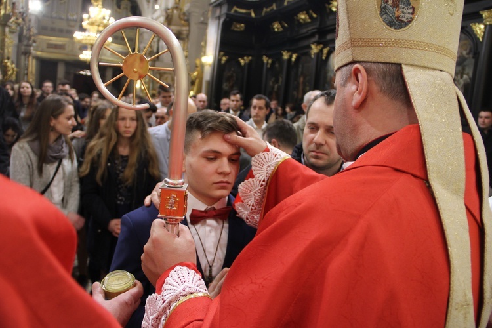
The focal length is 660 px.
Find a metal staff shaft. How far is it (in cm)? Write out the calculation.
Location: (179, 115)
Edge pixels: (132, 18), (177, 233)
Span in pixels = sqrt((177 - 132)^2 + (233 - 18)^2) = 220 px
True span ≈ 41.9 cm
Distance from the camera = focal length * true span / span in pixels = 660 * 41.9 / 220 = 125.7 cm
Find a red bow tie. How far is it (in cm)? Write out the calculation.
Location: (209, 214)
Edge pixels: (189, 217), (230, 210)
Span in pixels = sqrt((230 - 189)^2 + (217 - 210)^2) = 42 px
True span ≈ 10.2 cm
Distance from the camera = focal length * true span / span in pixels = 660 * 10.2 / 42 = 160.3 cm
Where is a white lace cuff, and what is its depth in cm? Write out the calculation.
Location: (258, 184)
Edge pixels: (244, 220), (273, 146)
Span in pixels = sqrt((273 - 244)^2 + (220 - 146)^2) = 79 px
True span ≈ 19.6 cm
Distance from the camera = focal length * true span / span in pixels = 660 * 19.6 / 79 = 163.7 cm
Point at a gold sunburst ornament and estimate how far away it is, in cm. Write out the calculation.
Location: (130, 61)
Edge pixels: (127, 107), (138, 18)
Span in pixels = sqrt((138 - 127)^2 + (107 - 18)^2) = 90 px
True span ≈ 17.1 cm
Distance from the camera = focal length * true span / span in pixels = 660 * 17.1 / 90 = 125.4 cm
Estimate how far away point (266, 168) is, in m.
1.646
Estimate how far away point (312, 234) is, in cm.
114.9
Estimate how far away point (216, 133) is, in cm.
165.9
